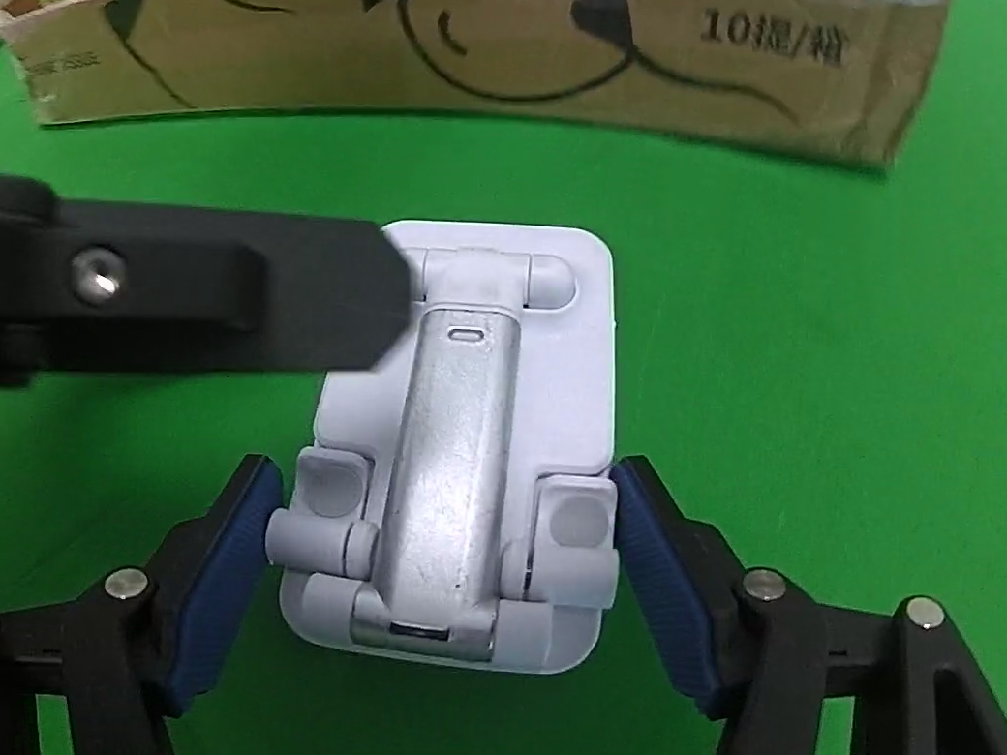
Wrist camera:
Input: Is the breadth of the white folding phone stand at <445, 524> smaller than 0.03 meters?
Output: No
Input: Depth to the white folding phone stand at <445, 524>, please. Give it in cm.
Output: Approximately 9.5 centimeters
